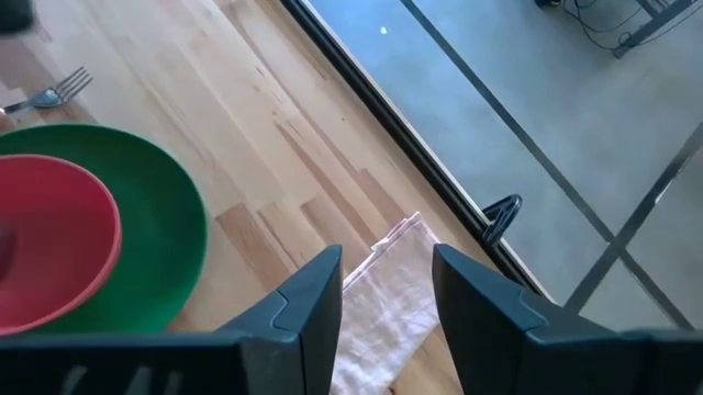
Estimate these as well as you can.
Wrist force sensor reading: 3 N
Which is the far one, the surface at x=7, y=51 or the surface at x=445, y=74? surface at x=445, y=74
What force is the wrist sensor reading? 3 N
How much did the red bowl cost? Can't tell from the photo.
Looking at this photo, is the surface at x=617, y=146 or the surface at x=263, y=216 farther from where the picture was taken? surface at x=617, y=146
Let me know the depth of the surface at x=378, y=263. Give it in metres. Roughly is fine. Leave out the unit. 0.45
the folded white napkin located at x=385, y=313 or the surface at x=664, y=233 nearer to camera folded white napkin located at x=385, y=313
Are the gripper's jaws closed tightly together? No, there is a gap between the jaws.
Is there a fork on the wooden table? Yes, there is a fork on the table.
